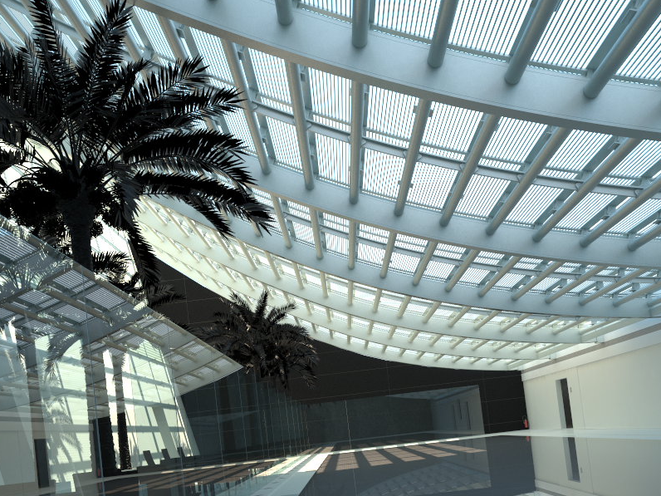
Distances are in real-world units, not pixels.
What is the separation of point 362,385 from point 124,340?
32937 mm

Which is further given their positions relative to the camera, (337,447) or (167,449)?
(337,447)

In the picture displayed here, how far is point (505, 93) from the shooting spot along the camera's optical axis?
30.7 ft

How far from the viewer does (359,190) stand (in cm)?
1556

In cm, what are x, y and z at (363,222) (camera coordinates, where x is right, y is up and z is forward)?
(68, 50, 1539)

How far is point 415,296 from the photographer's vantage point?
831 inches

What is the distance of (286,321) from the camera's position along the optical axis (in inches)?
1550

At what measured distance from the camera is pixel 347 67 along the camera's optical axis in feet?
31.1

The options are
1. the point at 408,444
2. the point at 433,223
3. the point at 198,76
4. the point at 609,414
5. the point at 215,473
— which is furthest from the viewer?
the point at 408,444

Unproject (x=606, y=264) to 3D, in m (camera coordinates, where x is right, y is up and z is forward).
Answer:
(5.64, -0.36, 15.10)

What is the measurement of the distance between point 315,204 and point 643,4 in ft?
28.3

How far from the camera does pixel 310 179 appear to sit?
49.1 ft

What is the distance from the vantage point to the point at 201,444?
380 inches

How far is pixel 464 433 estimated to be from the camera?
1453 inches

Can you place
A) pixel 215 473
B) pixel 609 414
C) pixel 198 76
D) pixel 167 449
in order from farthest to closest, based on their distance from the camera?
pixel 609 414 > pixel 215 473 > pixel 198 76 > pixel 167 449

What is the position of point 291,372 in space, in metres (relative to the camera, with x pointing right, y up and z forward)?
(-2.16, -6.74, 39.18)

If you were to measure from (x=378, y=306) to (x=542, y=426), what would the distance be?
47.8 feet

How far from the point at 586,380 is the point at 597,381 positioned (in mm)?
1196

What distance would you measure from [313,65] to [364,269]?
12.1 m

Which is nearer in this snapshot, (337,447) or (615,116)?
(615,116)

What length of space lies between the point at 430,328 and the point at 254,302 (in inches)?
590

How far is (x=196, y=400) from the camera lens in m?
9.78

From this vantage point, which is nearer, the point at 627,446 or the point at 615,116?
the point at 615,116
